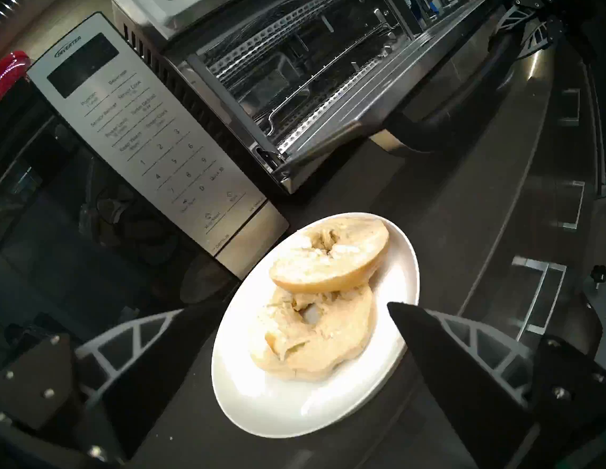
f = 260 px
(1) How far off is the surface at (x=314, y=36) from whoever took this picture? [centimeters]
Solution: approx. 51.8 cm
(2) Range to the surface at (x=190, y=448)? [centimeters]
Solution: approx. 17.9 cm
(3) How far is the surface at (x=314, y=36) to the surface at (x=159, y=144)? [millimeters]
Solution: approx. 484 mm
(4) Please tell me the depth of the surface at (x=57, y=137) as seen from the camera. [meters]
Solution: approx. 0.175 m
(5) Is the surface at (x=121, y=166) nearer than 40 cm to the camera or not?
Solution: yes
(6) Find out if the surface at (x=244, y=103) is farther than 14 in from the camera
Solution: yes
